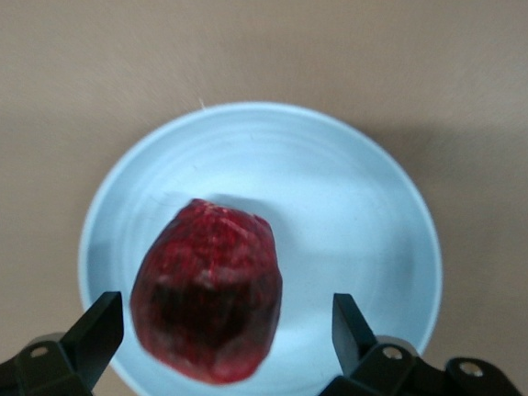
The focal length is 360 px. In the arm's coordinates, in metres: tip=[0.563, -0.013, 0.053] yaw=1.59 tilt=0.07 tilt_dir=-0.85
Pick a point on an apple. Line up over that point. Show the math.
Apple: pixel (209, 299)
Spot straight below the gripper: (227, 314)
Offset right in the image ≈ -0.003 m
Offset up in the image ≈ 0.021 m
Image right, in the arm's axes = (cos(yaw), sin(yaw)) = (cos(1.59), sin(1.59)) = (-0.019, 1.000)
Image up, in the arm's axes = (-sin(yaw), cos(yaw)) = (-1.000, -0.019)
Move = offset right × image right + offset up × image up = -0.003 × (-0.019, 1.000) + 0.021 × (-1.000, -0.019) = (-0.021, -0.003) m
Target = tip + move = (0.563, -0.013) + (-0.021, -0.003) = (0.542, -0.016) m
Distance to move = √((-0.021)² + (-0.003)²) = 0.021 m
Lined up to begin with (within 0.02 m)? 0.021 ≥ 0.02, so no
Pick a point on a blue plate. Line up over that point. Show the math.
Blue plate: pixel (367, 203)
Spot straight below the gripper: (227, 314)
Offset right in the image ≈ 0.075 m
Offset up in the image ≈ 0.043 m
Image right, in the arm's axes = (cos(yaw), sin(yaw)) = (cos(1.59), sin(1.59)) = (-0.019, 1.000)
Image up, in the arm's axes = (-sin(yaw), cos(yaw)) = (-1.000, -0.019)
Move = offset right × image right + offset up × image up = 0.075 × (-0.019, 1.000) + 0.043 × (-1.000, -0.019) = (-0.044, 0.074) m
Target = tip + move = (0.563, -0.013) + (-0.044, 0.074) = (0.519, 0.061) m
Distance to move = √((-0.044)² + 0.074²) = 0.086 m
Lined up to begin with (within 0.02 m)? 0.086 ≥ 0.02, so no
